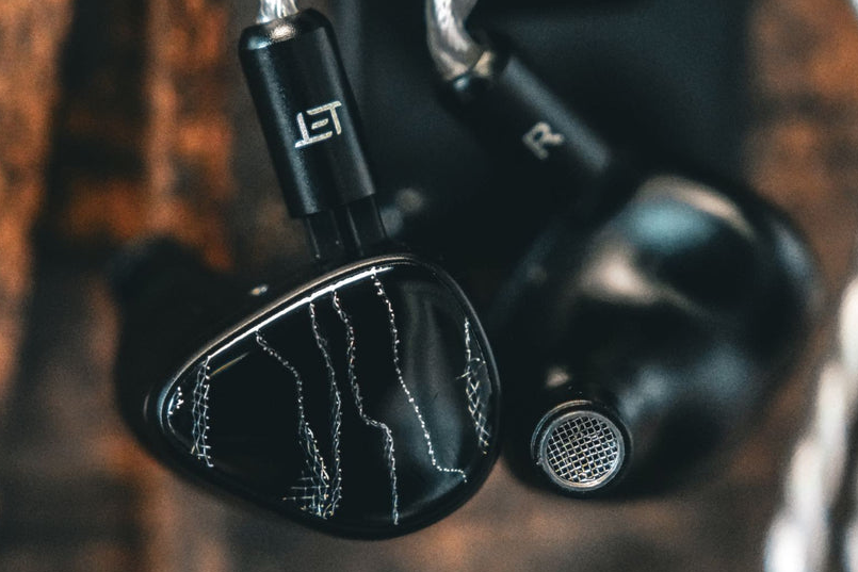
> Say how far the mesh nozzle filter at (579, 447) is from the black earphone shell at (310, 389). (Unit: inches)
Approx. 0.6 inches
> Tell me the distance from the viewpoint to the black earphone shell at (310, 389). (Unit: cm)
Approx. 7.3 centimeters
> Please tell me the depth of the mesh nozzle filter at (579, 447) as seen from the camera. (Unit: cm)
Approx. 7.4 centimeters
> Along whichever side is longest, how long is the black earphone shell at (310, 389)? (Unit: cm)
Approx. 2.1 centimeters
